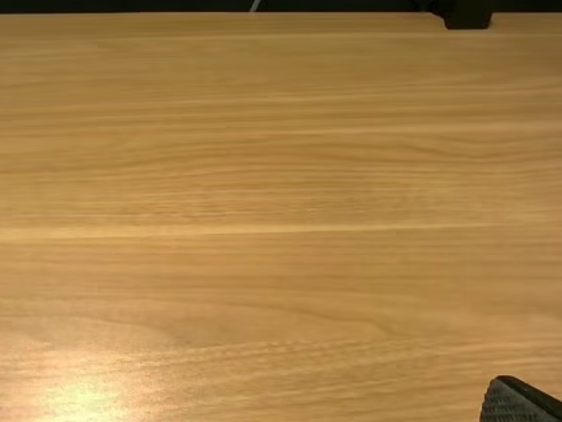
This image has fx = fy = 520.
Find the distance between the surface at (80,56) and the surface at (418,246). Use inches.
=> about 13.9 inches
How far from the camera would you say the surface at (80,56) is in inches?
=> about 18.7 inches
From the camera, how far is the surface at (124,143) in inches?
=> about 14.7 inches
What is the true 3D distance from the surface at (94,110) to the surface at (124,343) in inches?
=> about 9.0 inches
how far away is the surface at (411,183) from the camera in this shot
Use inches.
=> about 14.2 inches
